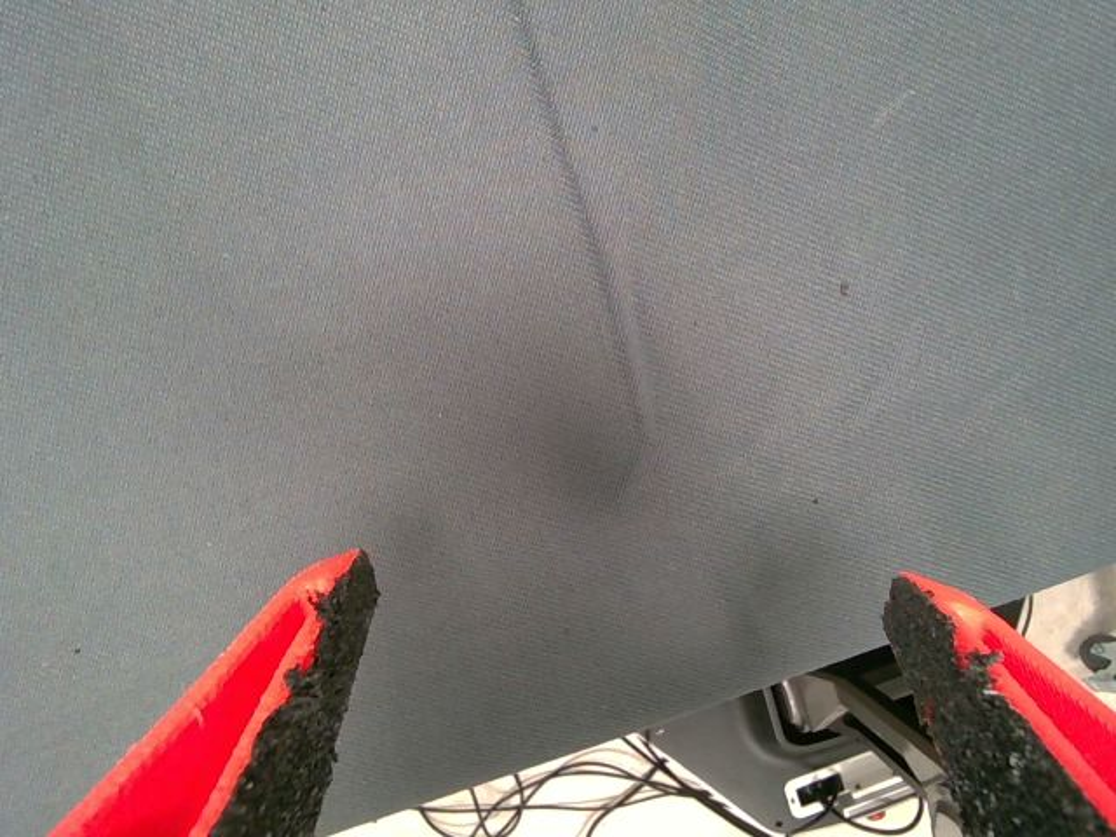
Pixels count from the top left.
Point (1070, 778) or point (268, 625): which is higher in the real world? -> Point (1070, 778)
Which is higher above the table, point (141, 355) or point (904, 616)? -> Point (904, 616)
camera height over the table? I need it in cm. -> 13.7 centimeters
